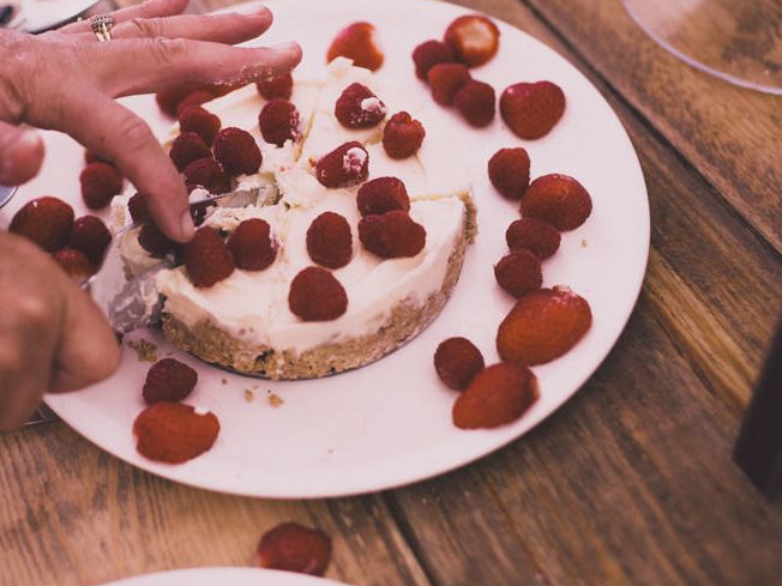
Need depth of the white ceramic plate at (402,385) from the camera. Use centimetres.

Looks like 56.9 cm.

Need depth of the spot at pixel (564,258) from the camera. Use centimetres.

Looks like 60.0 cm.

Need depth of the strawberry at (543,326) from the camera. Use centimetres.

Looks like 55.8 cm.

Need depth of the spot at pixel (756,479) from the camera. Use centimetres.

Looks like 52.4 cm.

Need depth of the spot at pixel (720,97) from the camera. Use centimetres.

Looks like 68.1 cm.

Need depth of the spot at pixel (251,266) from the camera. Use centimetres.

Looks like 58.2 cm.

